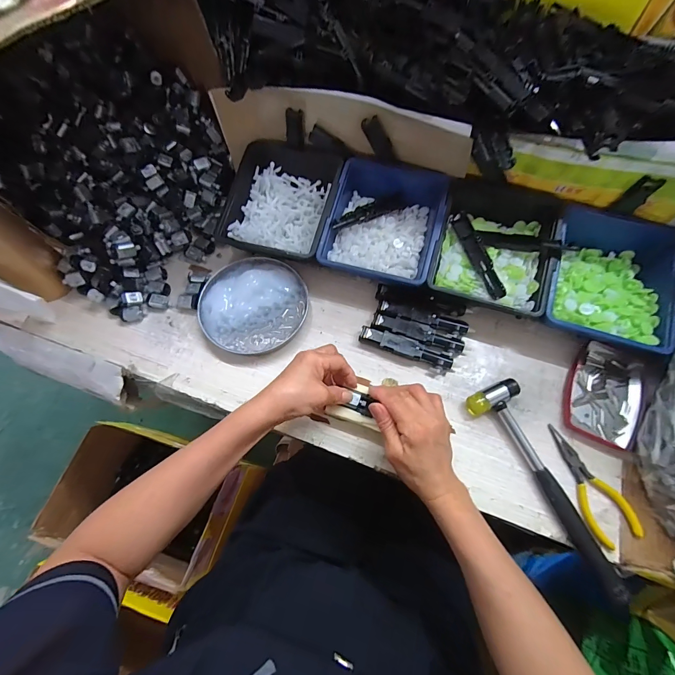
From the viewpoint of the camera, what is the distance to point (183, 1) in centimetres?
37.5

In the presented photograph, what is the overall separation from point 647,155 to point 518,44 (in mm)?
187

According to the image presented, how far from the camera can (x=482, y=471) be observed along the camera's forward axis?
38.4cm

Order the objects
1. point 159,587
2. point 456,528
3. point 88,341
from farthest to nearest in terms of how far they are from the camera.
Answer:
point 159,587 → point 88,341 → point 456,528

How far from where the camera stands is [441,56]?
36.2 centimetres

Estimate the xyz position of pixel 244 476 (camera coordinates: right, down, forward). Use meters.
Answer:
(-0.204, 0.305, 0.731)

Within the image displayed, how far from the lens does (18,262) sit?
1.416ft

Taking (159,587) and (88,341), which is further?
(159,587)

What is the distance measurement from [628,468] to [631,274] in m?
0.249

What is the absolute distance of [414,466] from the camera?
323mm

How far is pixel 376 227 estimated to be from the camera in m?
0.468

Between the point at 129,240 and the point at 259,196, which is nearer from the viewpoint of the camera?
the point at 129,240

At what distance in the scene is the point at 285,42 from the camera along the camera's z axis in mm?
401

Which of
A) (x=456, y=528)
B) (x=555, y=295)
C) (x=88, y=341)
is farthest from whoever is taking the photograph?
(x=88, y=341)

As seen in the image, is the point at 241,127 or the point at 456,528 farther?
the point at 241,127

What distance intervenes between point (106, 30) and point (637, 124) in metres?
0.681

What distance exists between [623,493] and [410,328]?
0.981 feet

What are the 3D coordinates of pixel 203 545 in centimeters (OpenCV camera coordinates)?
(-24.1, 37.4, 59.9)

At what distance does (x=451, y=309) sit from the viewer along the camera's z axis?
44.6 cm

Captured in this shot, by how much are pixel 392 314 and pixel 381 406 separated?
14.3 cm

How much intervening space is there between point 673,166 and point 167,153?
2.120ft

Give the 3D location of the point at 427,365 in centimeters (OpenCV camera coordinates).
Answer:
(11.6, 3.6, 42.7)

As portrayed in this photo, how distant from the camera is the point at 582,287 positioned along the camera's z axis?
0.432 m
